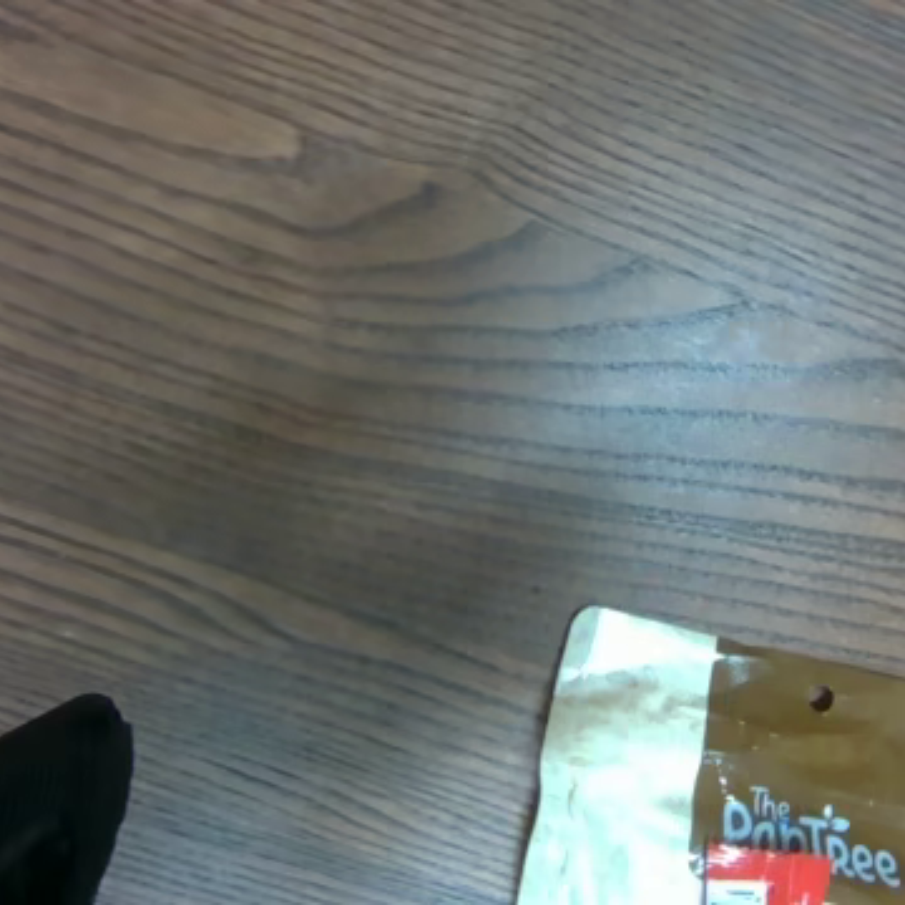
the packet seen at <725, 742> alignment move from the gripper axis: Right by 52 mm and down by 114 mm.
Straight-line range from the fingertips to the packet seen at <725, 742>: 168 mm.
